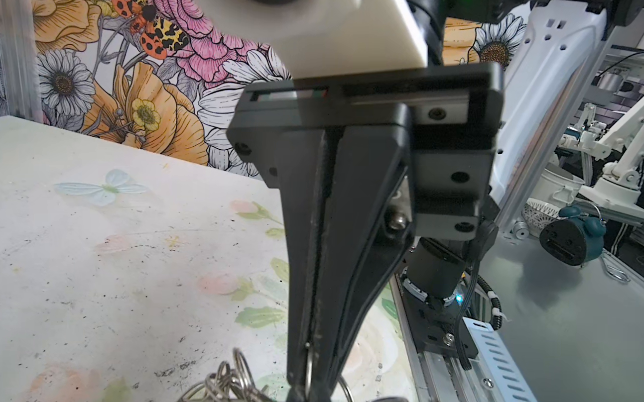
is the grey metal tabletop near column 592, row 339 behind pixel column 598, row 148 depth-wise No
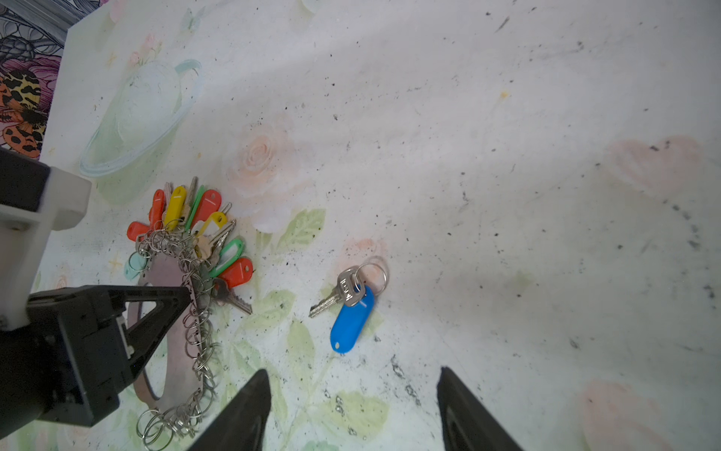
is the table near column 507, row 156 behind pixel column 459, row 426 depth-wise Yes
